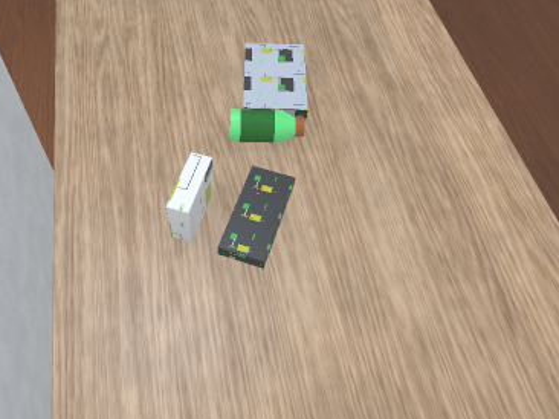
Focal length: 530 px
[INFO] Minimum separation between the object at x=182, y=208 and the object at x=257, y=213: 1.6 inches
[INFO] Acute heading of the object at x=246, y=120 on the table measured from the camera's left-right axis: 1°
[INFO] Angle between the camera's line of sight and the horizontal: 56°
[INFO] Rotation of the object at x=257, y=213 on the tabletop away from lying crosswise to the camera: 73°
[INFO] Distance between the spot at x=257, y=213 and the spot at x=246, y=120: 5.9 inches
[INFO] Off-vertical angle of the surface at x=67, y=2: 90°
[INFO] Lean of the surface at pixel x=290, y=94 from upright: 90°
